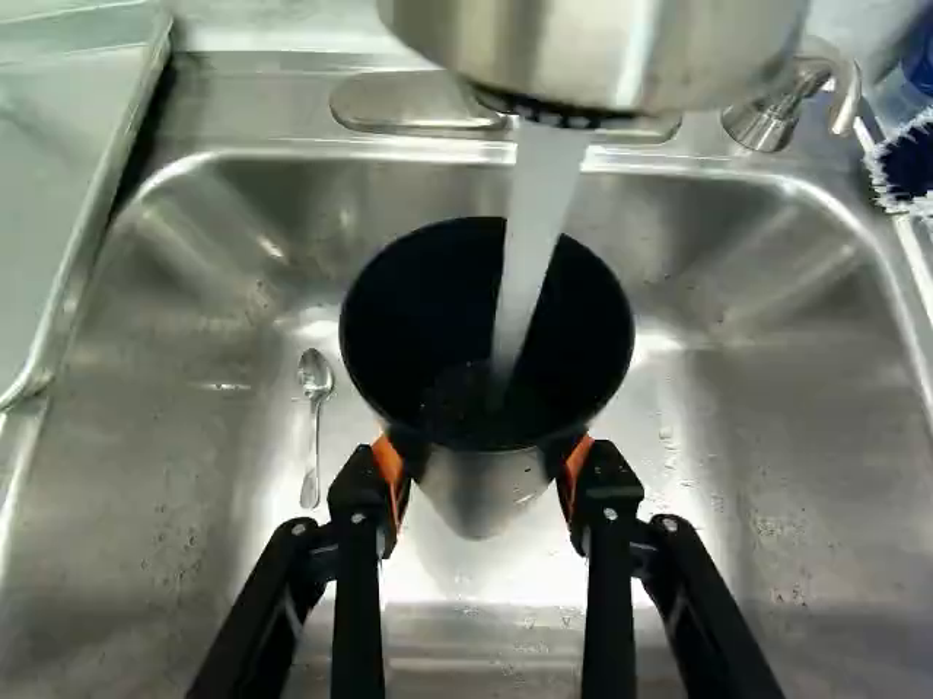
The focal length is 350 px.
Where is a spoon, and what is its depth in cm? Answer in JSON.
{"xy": [315, 377], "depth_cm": 39.2}
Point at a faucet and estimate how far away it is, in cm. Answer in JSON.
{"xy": [763, 123], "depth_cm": 24.9}
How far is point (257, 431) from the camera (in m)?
0.373
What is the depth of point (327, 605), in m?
0.342
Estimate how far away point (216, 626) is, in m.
0.304
